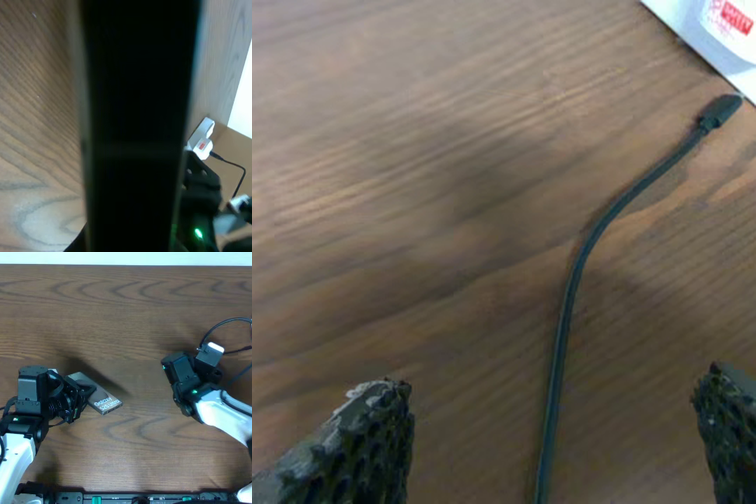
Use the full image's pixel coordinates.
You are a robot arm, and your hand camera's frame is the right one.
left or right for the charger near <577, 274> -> Right.
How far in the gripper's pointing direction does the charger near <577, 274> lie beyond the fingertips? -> ~9.6 cm.
